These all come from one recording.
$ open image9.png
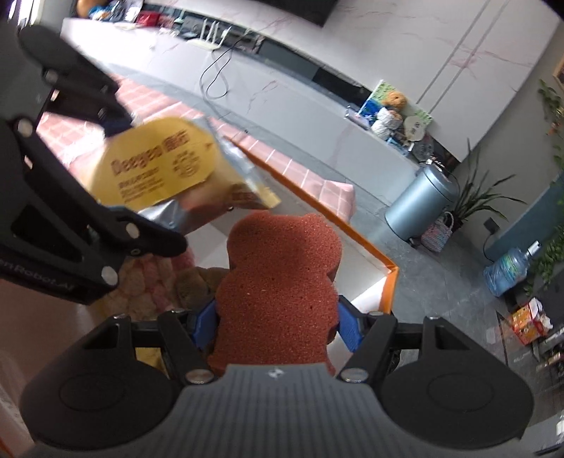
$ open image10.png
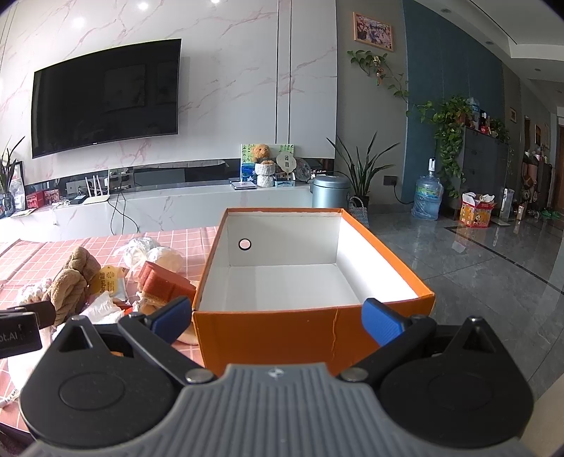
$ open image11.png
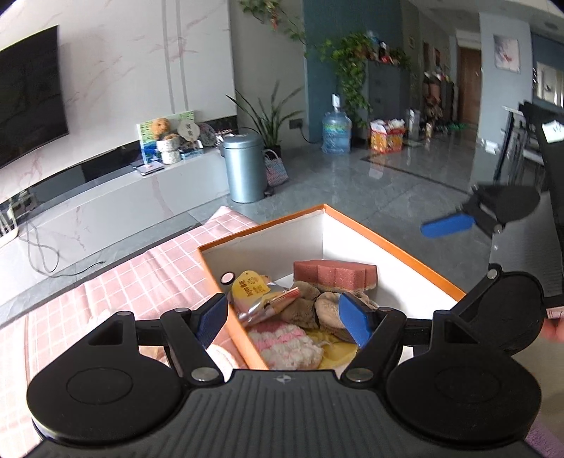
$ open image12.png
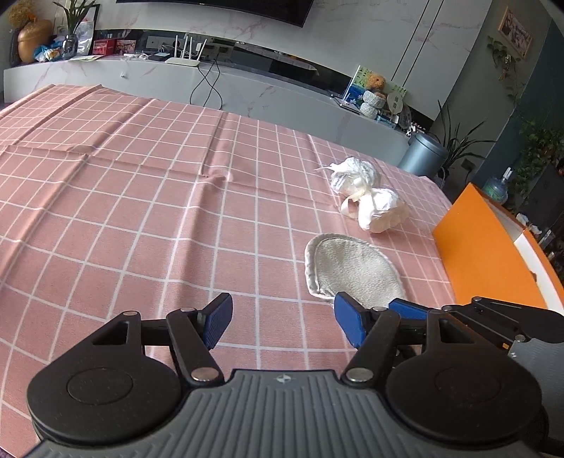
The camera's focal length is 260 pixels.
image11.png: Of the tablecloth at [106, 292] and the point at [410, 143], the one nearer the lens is the tablecloth at [106, 292].
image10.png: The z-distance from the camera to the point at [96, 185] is one hundred fifty-three centimetres.
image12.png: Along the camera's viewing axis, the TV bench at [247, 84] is one hundred twenty-seven centimetres out.
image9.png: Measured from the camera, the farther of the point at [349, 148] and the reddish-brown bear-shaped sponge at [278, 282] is the point at [349, 148].
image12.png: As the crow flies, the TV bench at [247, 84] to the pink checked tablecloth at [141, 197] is one hundred twenty-eight centimetres.
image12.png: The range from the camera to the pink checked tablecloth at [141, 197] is twenty-five centimetres.
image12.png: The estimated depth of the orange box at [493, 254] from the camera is twenty-six centimetres.
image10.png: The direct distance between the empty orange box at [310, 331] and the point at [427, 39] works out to three hundred six centimetres.
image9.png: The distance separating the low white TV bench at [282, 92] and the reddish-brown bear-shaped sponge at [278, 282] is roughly one hundred forty centimetres.
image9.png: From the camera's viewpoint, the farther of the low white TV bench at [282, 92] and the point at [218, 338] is the low white TV bench at [282, 92].
